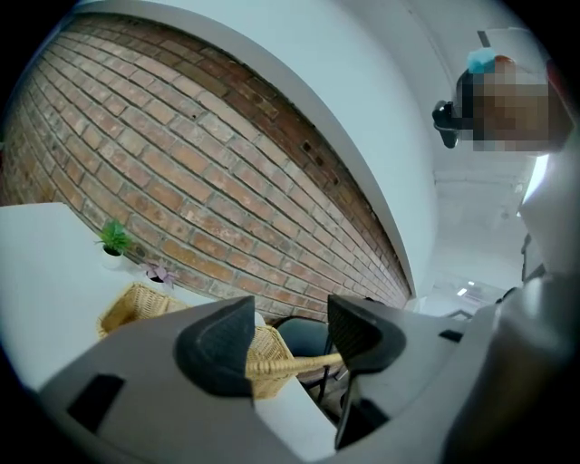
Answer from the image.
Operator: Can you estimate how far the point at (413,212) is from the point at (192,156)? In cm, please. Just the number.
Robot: 113.6
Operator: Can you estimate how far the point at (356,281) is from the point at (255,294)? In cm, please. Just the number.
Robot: 61.9
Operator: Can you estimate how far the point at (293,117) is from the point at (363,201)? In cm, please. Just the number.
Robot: 52.3
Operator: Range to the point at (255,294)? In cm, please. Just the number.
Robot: 44.9
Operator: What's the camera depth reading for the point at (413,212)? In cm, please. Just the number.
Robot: 70.2
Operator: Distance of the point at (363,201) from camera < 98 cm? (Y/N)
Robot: Y.
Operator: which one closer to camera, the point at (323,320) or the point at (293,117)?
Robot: point at (293,117)
